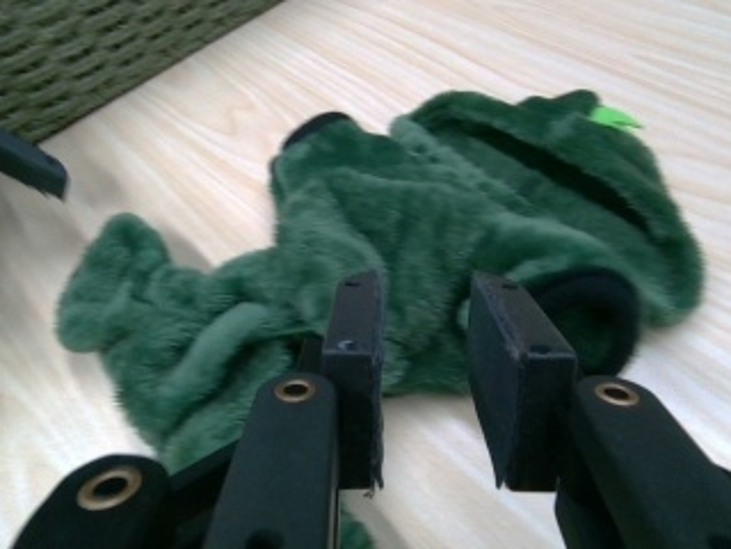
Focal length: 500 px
(1) How far off is the point at 720,351 from whoever took this picture?
Solution: 7.1 in
(2) Is the point at 462,204 less than 4.4 in away from where the picture was taken?
Solution: No
(3) Taking depth into account, what's the distance between the point at 124,335 and the point at 234,330?
Solution: 2.0 in
(4) Which one is more distant from the lens: the point at 234,330 or the point at 368,399?
Solution: The point at 234,330
(5) Camera-to-point at 131,284 range?
Solution: 8.1 in
(6) Find the depth of the point at 352,227.
Solution: 7.4 in
(7) Estimate the distance between the camera and the point at 124,335.
Solution: 7.5 in
